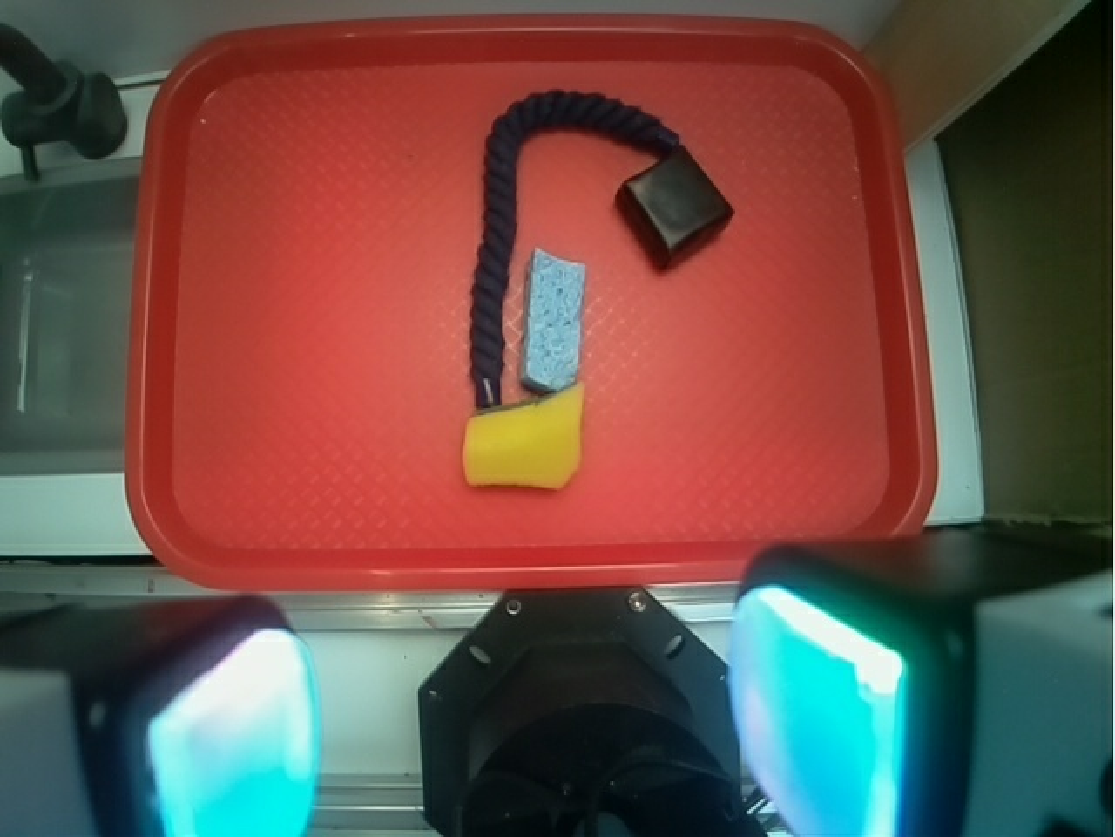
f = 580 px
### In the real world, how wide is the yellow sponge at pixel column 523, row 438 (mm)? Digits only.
58

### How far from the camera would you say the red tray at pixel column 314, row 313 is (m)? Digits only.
0.30

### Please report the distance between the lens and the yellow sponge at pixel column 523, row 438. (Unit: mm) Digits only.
288

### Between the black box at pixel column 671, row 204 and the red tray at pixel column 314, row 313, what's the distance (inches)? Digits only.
8

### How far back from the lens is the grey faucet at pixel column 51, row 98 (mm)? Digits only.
276

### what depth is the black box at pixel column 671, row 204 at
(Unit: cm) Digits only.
29

